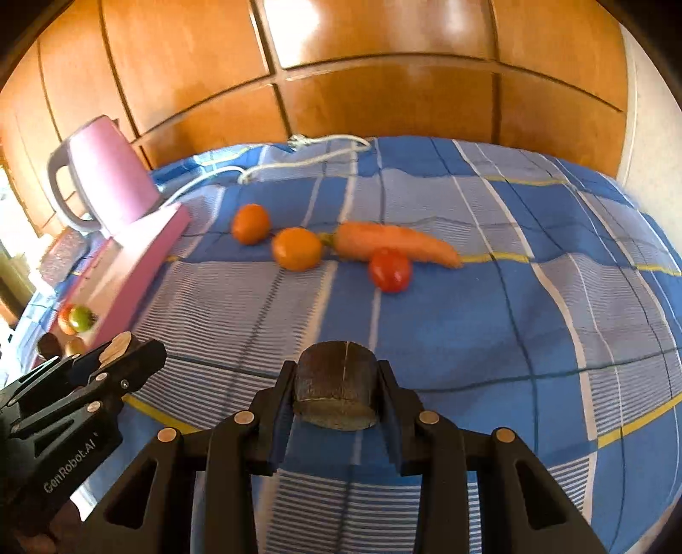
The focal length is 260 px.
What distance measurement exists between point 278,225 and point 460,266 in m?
0.178

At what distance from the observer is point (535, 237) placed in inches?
7.31

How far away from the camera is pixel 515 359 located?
12.0 cm

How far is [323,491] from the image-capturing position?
0.096 meters

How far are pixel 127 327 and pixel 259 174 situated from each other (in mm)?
269

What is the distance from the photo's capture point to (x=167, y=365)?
0.522 feet

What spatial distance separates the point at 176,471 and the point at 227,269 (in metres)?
0.194

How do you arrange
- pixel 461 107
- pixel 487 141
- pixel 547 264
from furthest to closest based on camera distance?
pixel 487 141 > pixel 461 107 > pixel 547 264

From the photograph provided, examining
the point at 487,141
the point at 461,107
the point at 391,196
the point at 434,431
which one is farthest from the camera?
the point at 487,141

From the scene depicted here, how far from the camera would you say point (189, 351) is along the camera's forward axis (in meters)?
0.165

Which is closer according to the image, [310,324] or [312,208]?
[310,324]

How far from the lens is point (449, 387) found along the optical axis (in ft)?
0.397

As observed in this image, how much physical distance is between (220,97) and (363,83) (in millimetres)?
273

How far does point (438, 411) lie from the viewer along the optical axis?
11.3 cm

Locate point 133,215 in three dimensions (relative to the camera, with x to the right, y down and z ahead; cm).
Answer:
(-35.6, -14.2, 34.3)

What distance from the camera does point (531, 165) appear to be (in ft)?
0.927

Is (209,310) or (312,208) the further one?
(312,208)

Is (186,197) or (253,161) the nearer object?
(186,197)

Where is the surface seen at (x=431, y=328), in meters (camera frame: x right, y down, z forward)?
(0.057, 0.019, 0.150)

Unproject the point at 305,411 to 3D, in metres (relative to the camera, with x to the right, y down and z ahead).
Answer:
(-0.012, 0.044, 0.093)

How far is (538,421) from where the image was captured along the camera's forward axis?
0.092 meters

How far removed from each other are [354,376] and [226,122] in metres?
0.535

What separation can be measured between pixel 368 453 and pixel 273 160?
432 millimetres
